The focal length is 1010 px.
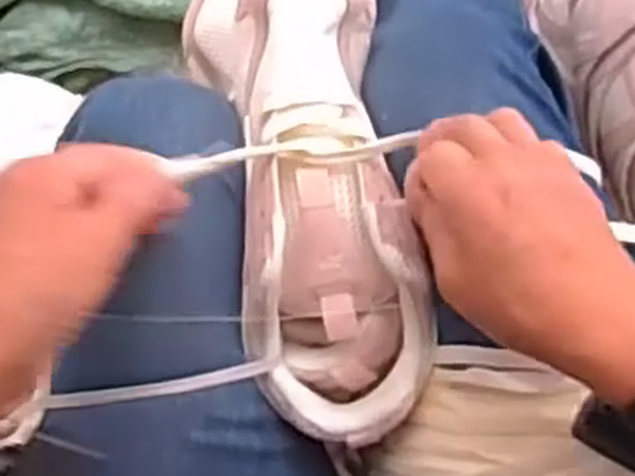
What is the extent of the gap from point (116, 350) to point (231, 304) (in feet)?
0.19

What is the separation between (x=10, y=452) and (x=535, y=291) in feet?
0.66

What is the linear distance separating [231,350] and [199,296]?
0.03 metres

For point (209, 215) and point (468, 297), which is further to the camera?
point (209, 215)

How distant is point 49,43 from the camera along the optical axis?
88.2 cm

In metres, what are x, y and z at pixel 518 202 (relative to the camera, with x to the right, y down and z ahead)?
(0.079, -0.014, 0.399)

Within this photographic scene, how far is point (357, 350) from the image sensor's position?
507 mm

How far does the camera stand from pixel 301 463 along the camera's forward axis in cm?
50.4

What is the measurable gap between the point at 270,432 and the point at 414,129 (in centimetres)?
16.2

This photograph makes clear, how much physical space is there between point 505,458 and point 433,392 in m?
0.05

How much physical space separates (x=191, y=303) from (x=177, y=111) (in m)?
0.09

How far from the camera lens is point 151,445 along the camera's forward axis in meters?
0.47

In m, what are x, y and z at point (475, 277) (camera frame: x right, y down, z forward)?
(0.062, 0.015, 0.401)

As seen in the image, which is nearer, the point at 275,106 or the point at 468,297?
the point at 468,297

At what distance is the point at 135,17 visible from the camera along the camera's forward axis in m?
0.89

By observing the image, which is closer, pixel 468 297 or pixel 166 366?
pixel 468 297

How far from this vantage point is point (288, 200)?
48.3 centimetres

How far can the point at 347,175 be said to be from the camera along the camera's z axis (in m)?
0.48

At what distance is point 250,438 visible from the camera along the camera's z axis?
482 millimetres

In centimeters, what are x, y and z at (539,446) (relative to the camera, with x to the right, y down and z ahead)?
(9.9, 9.3, 45.5)

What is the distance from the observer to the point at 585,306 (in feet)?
1.24
